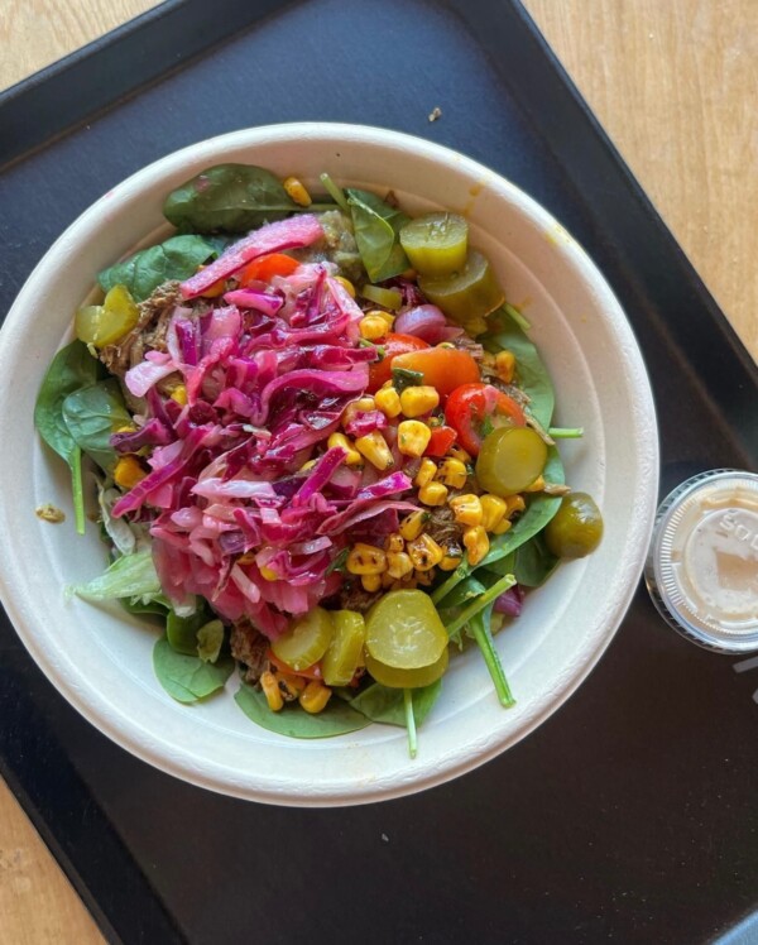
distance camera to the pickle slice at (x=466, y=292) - 39.4 centimeters
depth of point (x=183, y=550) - 38.3 centimeters
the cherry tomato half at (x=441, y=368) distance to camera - 38.4 centimeters
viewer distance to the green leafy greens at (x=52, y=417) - 38.7 centimeters
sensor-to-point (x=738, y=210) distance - 44.1 centimeters
